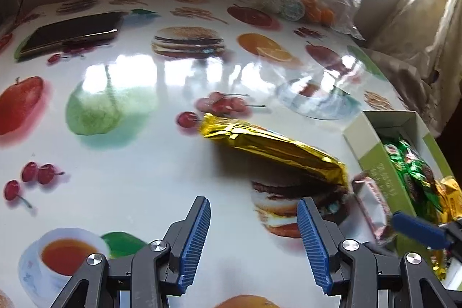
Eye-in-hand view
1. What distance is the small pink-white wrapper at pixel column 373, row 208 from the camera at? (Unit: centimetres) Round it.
17 cm
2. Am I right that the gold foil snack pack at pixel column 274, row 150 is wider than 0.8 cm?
yes
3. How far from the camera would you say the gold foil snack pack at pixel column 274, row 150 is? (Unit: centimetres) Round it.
17 cm
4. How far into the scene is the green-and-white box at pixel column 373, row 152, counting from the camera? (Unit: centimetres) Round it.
19 cm
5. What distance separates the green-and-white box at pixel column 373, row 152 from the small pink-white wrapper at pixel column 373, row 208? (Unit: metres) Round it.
0.05 m
